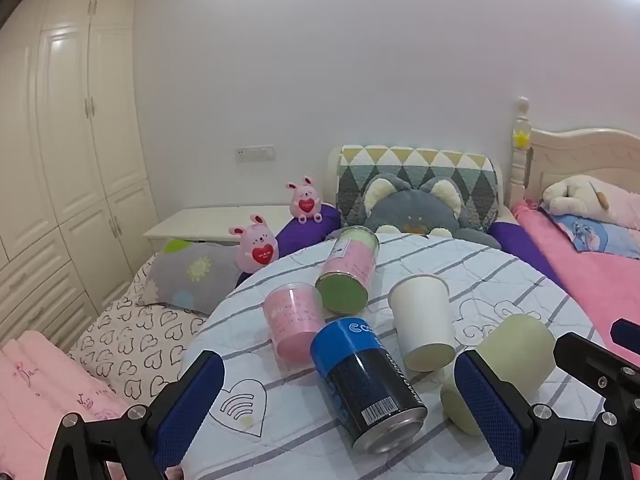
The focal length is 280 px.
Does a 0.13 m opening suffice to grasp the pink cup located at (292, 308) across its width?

Yes.

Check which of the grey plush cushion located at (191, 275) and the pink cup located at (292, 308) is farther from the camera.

The grey plush cushion.

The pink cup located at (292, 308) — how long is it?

0.085 m.

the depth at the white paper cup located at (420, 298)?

0.276 m.

